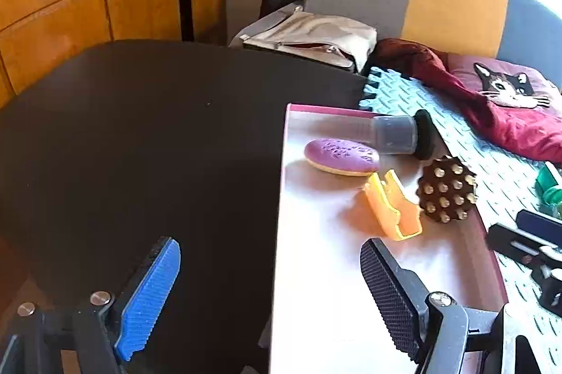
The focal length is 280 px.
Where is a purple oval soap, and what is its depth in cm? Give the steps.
Location: (339, 156)
Edges: (304, 150), (378, 163)
Size in pixels = √((378 − 304)² + (163 − 150)²) = 75 px
Real size ≈ 7.4 cm
Distance = focal length × real size ÷ size in pixels = 280 × 7.4 ÷ 75 = 27.6 cm
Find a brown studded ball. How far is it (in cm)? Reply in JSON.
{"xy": [446, 191], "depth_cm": 21.9}
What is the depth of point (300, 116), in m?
0.317
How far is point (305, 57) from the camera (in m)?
0.574
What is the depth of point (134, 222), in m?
0.247
